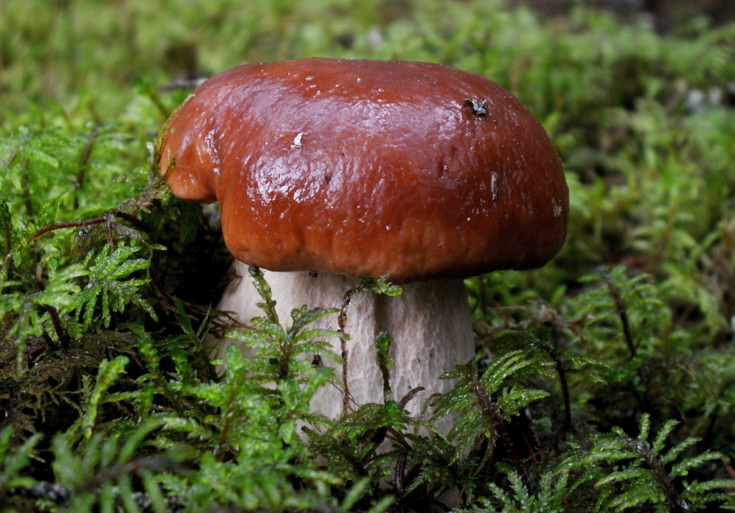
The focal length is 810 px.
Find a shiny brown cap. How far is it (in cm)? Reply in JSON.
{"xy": [371, 168], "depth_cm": 17.9}
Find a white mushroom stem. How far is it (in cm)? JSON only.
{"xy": [370, 315], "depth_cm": 20.9}
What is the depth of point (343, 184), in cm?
17.9
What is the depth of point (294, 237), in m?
0.180
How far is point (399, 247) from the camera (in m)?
0.178
